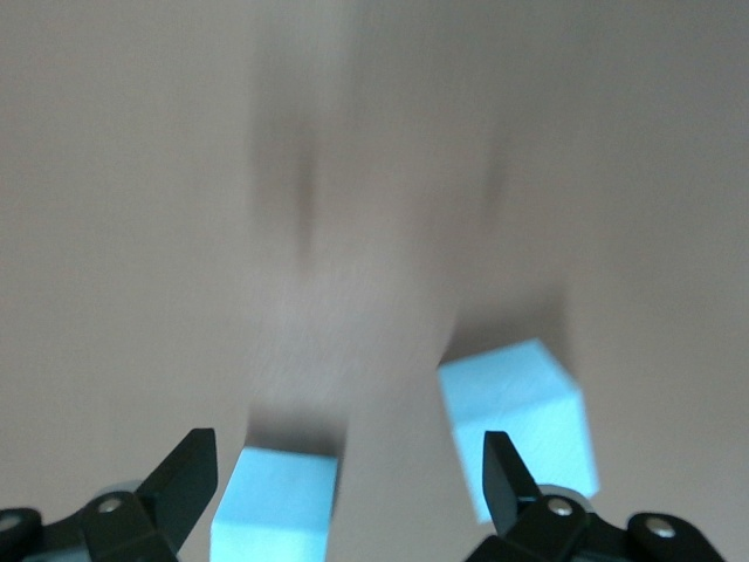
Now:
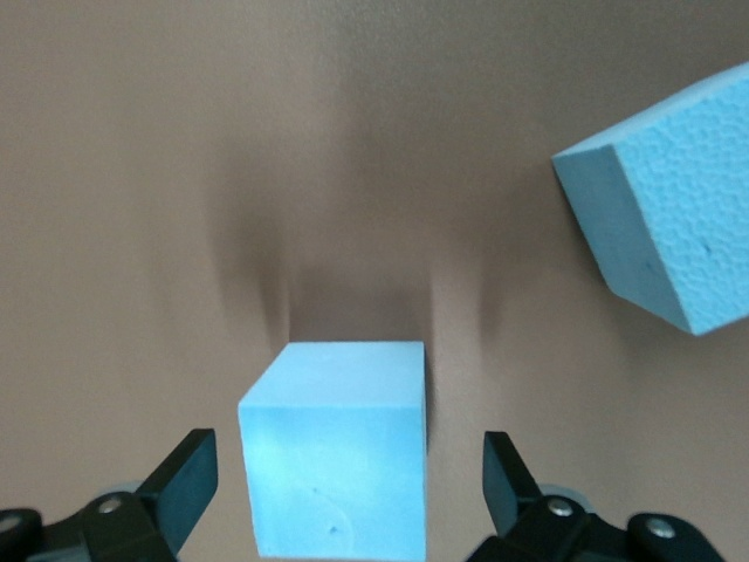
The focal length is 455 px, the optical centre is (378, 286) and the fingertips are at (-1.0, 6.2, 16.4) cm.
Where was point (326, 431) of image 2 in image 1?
[266, 543]
